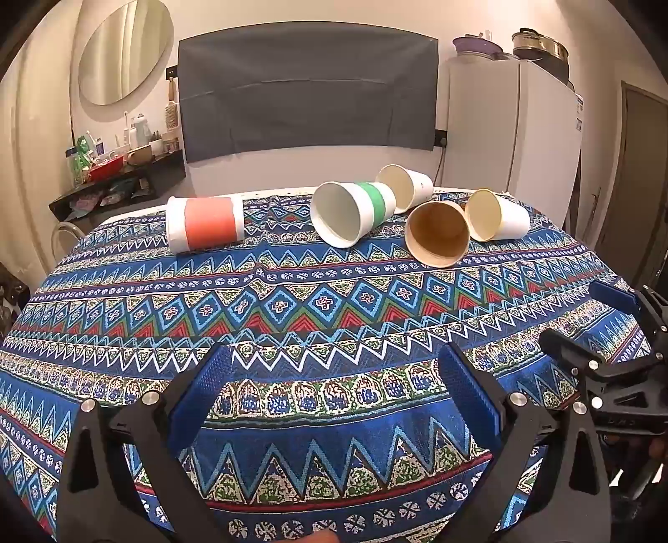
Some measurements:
Can you tell how far pixel x=171, y=320 is from the camera?
1) 0.189 m 2) 1.583 m 3) 0.384 m 4) 0.779 m
Answer: 1
In three-dimensional space, how far apart are pixel x=431, y=98 and pixel x=171, y=320?
1) 2.179 m 2) 1.300 m 3) 3.655 m
Answer: 2
between pixel x=431, y=98 and pixel x=165, y=102 which is further from camera
1) pixel x=431, y=98 2) pixel x=165, y=102
Answer: 1
Need the farther of pixel x=204, y=263 and pixel x=141, y=115 from the camera.
1) pixel x=141, y=115 2) pixel x=204, y=263
Answer: 1
Given pixel x=272, y=217 and pixel x=284, y=374, return the one farther from the camera.
1) pixel x=284, y=374 2) pixel x=272, y=217
Answer: 2
